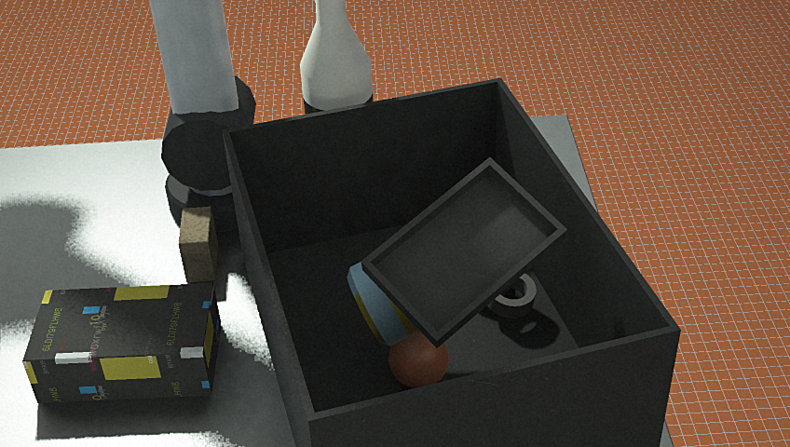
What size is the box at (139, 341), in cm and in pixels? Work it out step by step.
Physical size ≈ 18.0 cm
Endpoints: (27, 347), (219, 338)
Size in pixels = √((219 - 27)² + (347 - 338)²) = 192 px
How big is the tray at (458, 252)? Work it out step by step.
Physical size ≈ 15.8 cm
Endpoints: (397, 306), (528, 193)
Size in pixels = √((528 - 397)² + (306 - 193)²) = 173 px
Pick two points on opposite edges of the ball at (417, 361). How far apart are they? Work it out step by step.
Physical size ≈ 5.4 cm
Endpoints: (394, 374), (445, 347)
Size in pixels = √((445 - 394)² + (374 - 347)²) = 58 px
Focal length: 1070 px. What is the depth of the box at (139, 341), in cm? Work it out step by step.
Depth = focal length × physical size / size in pixels = 1070 × 18.0 / 192 = 100.3 cm
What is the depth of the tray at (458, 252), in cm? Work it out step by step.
Depth = focal length × physical size / size in pixels = 1070 × 15.8 / 173 = 97.7 cm
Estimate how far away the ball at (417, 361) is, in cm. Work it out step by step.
Depth = focal length × physical size / size in pixels = 1070 × 5.4 / 58 = 99.6 cm
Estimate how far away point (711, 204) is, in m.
2.627
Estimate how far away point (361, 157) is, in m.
1.146
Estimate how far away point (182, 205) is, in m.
1.214
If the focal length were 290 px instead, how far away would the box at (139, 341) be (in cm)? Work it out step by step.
Depth = focal length × physical size / size in pixels = 290 × 18.0 / 192 = 27.2 cm
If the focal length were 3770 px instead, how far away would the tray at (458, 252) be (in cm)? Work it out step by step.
Depth = focal length × physical size / size in pixels = 3770 × 15.8 / 173 = 344.3 cm
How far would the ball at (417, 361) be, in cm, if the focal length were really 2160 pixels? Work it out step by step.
Depth = focal length × physical size / size in pixels = 2160 × 5.4 / 58 = 201.1 cm
